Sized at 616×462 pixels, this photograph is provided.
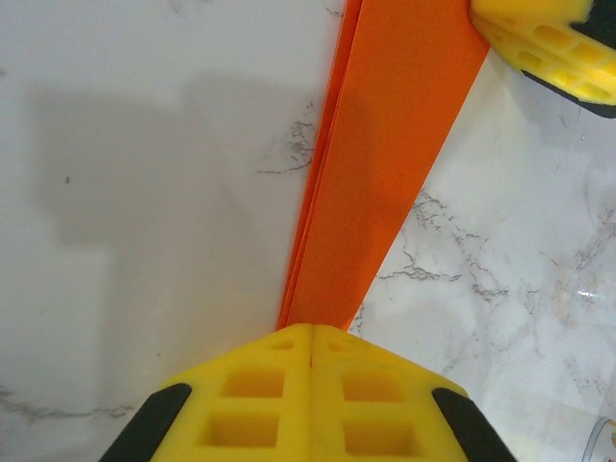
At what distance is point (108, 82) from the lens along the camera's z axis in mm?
65

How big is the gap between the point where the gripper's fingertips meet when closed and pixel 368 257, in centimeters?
2.9

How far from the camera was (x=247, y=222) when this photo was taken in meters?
0.084

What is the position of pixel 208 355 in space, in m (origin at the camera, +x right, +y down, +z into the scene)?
(-0.021, 0.027, 0.080)

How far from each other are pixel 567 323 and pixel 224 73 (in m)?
0.224

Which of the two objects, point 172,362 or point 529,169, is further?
point 529,169

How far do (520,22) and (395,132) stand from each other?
0.054 meters

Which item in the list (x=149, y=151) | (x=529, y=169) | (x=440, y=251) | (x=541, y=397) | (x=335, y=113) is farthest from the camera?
(x=541, y=397)

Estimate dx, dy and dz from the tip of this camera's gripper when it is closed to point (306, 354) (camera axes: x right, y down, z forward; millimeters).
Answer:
(-1, -5, -20)

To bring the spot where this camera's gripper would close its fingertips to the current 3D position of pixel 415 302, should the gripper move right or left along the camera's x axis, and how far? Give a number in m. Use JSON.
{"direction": "right", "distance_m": 0.034}

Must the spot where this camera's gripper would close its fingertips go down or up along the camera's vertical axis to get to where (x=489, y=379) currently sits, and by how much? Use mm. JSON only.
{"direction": "down", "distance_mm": 33}

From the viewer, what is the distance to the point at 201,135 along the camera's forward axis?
0.249 ft

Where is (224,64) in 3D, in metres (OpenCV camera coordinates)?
(-0.017, -0.034, 0.078)

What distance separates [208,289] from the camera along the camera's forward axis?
7.9 centimetres

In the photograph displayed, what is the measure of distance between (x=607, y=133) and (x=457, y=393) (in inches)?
9.67

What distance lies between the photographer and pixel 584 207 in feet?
0.696

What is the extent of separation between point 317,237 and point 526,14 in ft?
0.306

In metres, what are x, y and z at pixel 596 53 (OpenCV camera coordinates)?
(0.085, -0.052, 0.110)

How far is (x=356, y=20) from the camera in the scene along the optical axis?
98mm

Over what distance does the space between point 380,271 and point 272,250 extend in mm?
38

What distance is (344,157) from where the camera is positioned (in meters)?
0.098

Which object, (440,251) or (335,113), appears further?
(440,251)

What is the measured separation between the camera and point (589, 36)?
105 millimetres

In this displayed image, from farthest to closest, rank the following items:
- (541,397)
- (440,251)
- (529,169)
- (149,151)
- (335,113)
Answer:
(541,397)
(529,169)
(440,251)
(335,113)
(149,151)

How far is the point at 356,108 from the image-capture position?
0.327ft

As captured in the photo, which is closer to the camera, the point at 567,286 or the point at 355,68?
the point at 355,68

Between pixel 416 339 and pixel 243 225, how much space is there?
0.243ft
